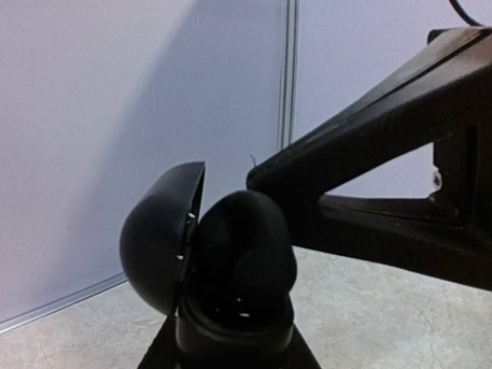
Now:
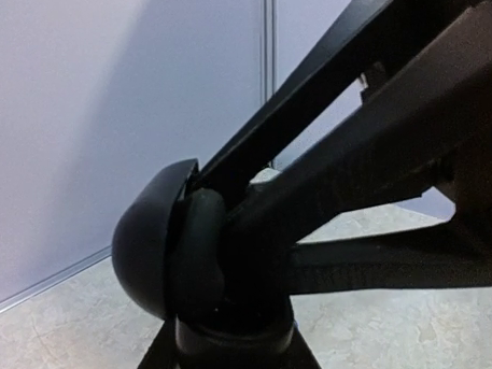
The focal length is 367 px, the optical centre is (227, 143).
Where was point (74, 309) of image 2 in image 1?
[83, 333]
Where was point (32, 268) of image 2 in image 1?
[43, 290]
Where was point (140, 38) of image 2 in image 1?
[165, 73]
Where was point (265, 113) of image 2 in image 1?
moved
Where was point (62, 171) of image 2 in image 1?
[81, 198]
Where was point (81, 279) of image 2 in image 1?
[91, 304]
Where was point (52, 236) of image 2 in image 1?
[65, 260]
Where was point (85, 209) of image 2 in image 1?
[100, 236]
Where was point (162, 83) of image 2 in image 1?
[183, 119]
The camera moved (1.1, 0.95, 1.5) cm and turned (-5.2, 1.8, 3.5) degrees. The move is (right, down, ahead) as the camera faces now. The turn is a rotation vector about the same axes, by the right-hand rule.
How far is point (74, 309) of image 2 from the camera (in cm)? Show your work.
In image 1: (83, 333)
Lens distortion: too large to triangulate
Estimated depth ≈ 48.5 cm
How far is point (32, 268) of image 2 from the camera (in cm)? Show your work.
In image 1: (43, 290)
Lens distortion: too large to triangulate
Estimated depth ≈ 53.6 cm
